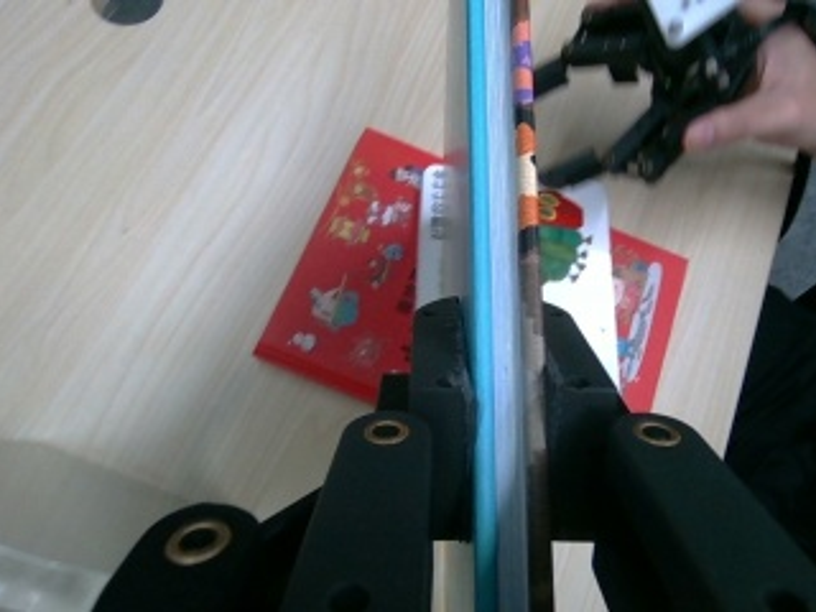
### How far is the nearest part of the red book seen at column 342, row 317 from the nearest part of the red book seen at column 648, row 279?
130 mm.

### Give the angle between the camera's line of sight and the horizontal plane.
73°.

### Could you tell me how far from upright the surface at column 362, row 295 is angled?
89°.

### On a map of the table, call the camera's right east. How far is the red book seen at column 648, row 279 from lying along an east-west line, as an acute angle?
85°.

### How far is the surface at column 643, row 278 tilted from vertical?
89°.

